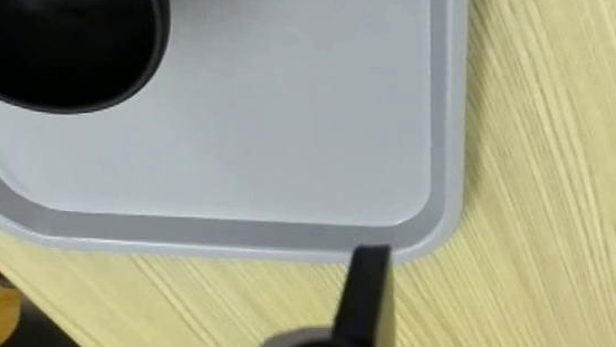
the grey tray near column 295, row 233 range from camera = 51.8 cm.
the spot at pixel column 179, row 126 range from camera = 48.7 cm.
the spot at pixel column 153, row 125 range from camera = 48.9 cm.
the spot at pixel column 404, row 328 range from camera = 57.5 cm.
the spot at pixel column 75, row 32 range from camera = 42.8 cm.
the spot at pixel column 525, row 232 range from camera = 49.3 cm.
